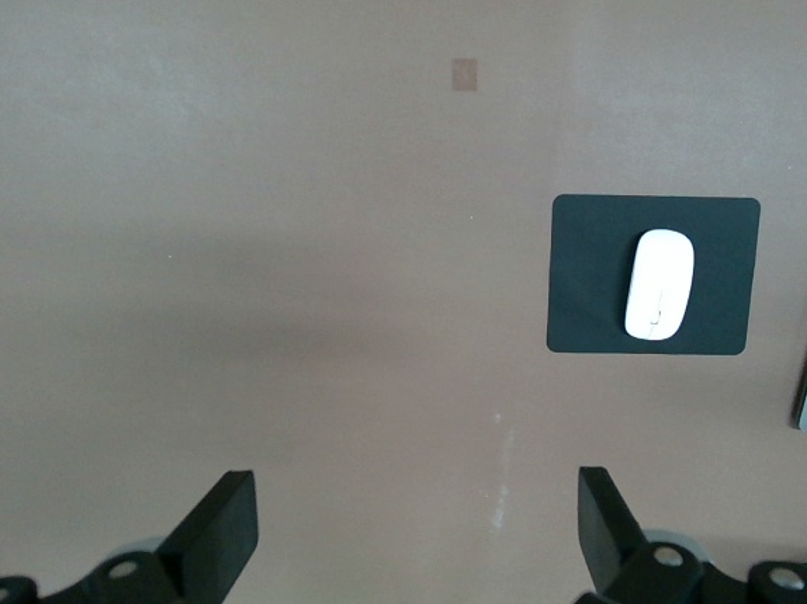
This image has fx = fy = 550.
[request] Gripper vs the white mouse in the camera picture: move up or move down to point straight at it?
[reply] up
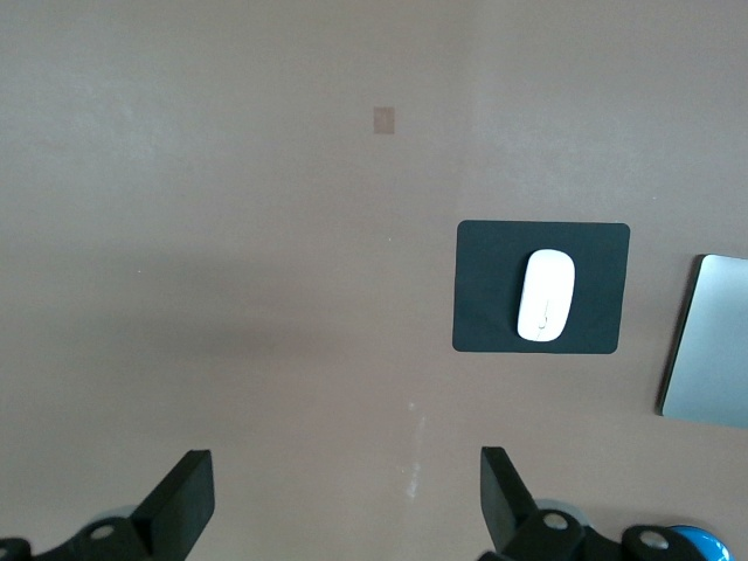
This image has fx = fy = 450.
[request] Gripper vs the mouse in the camera picture: move up or move down to point straight at it?
[reply] up
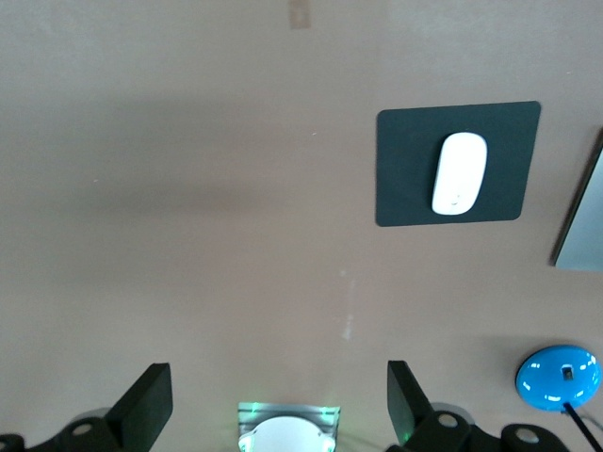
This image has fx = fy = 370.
[request] Gripper vs the white mouse in the camera picture: move up or move down to point straight at it?
[reply] up
